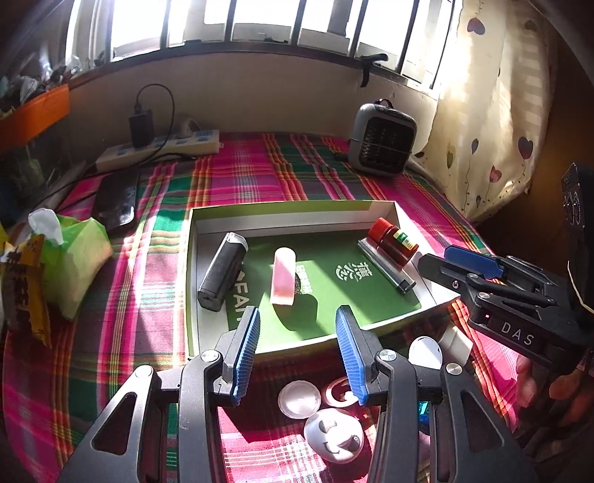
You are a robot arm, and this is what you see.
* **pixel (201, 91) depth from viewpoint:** 14 inches.
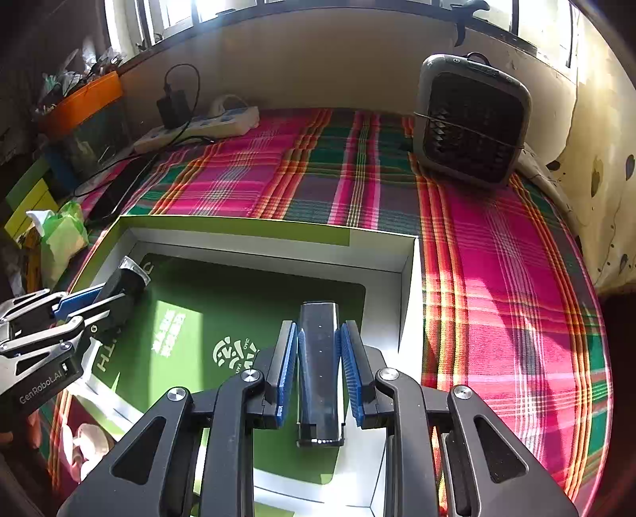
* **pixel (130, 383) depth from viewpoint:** 4 inches.
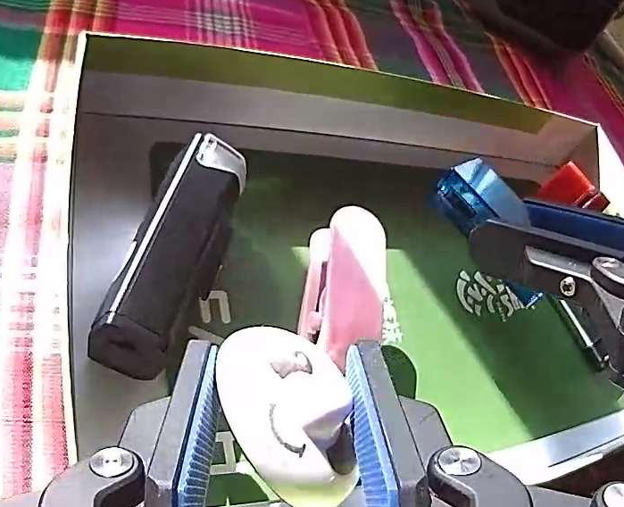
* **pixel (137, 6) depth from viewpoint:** 9 inches.
